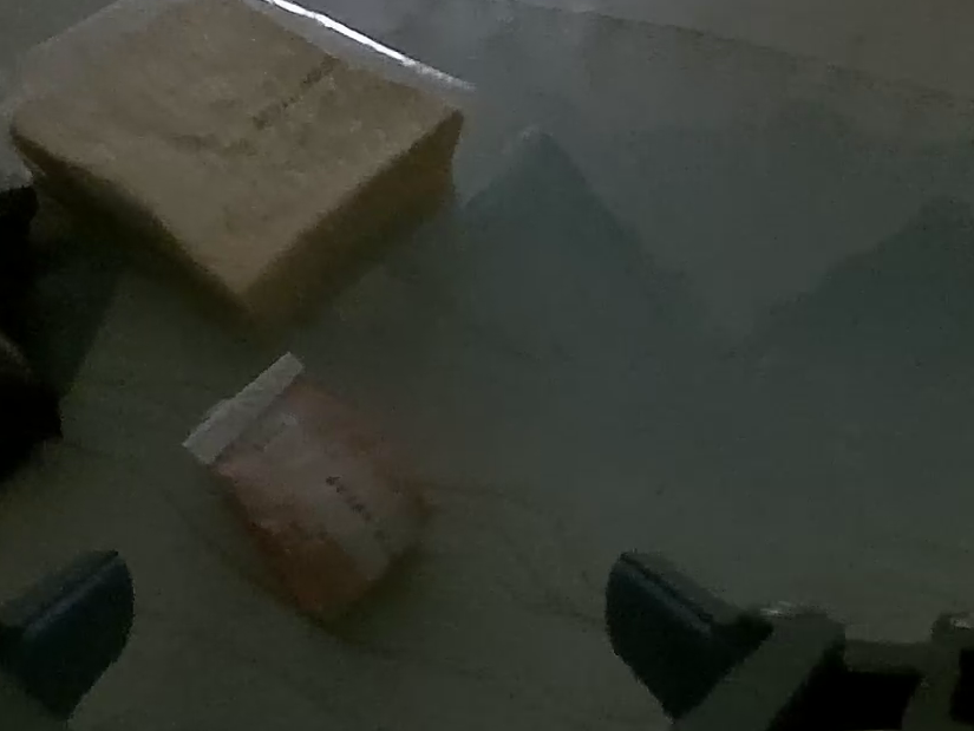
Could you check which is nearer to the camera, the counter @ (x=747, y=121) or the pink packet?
the pink packet
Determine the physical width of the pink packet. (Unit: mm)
29 millimeters
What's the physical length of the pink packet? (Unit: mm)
44 millimeters
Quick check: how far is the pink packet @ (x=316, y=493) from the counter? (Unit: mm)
180 millimeters
